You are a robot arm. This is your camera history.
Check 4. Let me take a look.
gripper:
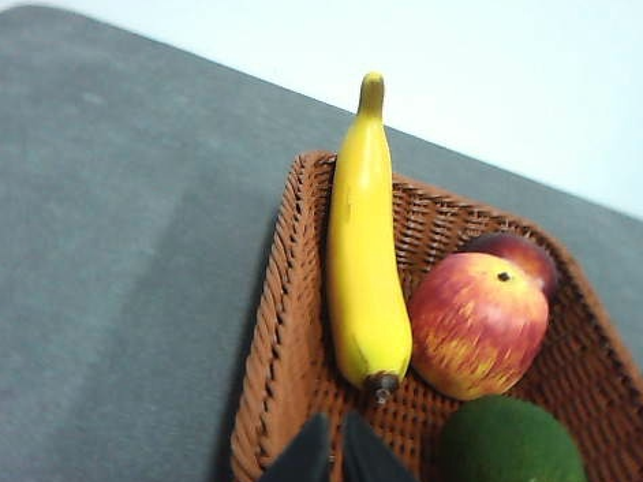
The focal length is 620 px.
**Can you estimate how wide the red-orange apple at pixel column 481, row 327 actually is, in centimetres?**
7.5 cm.

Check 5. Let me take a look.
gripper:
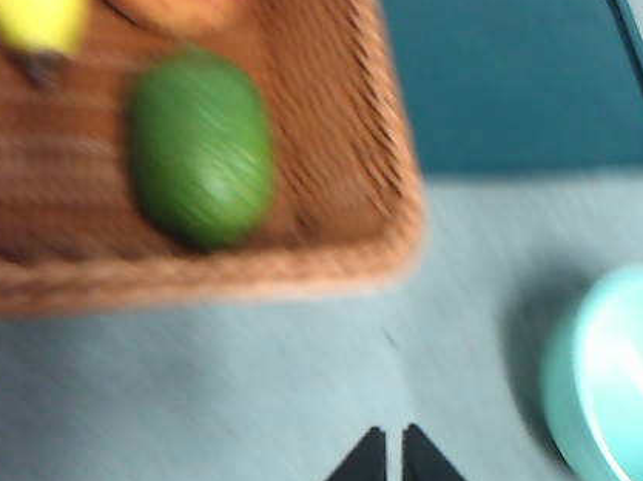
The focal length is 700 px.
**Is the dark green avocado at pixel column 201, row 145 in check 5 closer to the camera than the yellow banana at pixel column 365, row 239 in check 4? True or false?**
True.

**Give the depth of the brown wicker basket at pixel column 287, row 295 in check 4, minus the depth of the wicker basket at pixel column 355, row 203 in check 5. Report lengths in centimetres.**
-4.5 cm.

